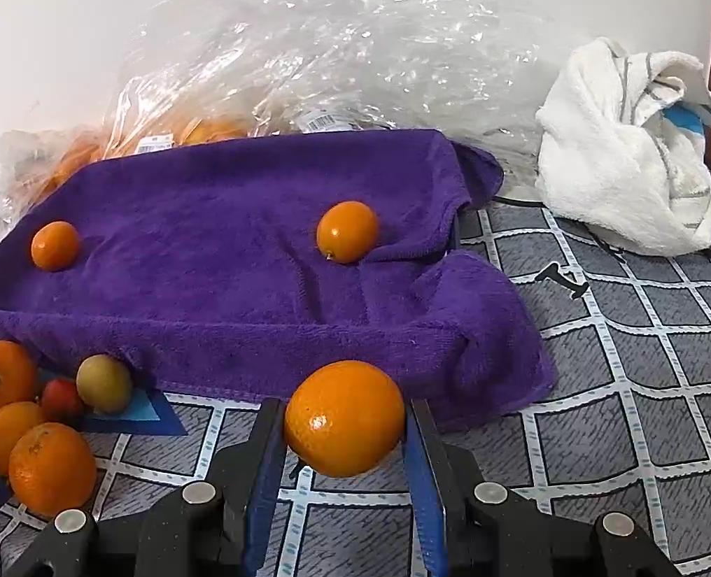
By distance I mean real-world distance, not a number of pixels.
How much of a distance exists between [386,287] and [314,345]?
68 mm

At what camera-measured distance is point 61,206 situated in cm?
30.9

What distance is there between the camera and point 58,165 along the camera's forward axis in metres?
0.362

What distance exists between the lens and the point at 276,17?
1.182 feet

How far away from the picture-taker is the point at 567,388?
16.0cm

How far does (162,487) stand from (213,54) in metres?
0.397

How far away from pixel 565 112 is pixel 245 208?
23.6cm

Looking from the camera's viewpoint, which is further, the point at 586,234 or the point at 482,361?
the point at 586,234

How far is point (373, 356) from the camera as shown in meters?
0.151

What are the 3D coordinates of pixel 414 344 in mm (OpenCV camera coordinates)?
(20, 19, 148)

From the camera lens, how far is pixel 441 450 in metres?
0.094

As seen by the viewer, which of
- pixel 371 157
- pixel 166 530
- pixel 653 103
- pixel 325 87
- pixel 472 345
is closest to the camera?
pixel 166 530

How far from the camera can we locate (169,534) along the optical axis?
62 mm

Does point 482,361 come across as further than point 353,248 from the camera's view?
No

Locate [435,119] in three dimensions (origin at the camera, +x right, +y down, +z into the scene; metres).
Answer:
(0.071, -0.148, 0.356)

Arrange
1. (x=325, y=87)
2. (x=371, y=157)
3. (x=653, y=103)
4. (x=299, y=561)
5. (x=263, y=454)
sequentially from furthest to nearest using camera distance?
1. (x=325, y=87)
2. (x=371, y=157)
3. (x=653, y=103)
4. (x=299, y=561)
5. (x=263, y=454)

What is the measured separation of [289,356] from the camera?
16.0cm

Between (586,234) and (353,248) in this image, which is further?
(586,234)

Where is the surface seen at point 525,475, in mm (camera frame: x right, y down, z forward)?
(61, 66, 135)

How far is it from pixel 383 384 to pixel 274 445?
3.5 cm

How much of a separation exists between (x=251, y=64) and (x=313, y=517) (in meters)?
0.397

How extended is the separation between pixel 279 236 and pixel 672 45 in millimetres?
483

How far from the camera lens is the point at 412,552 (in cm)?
12.0
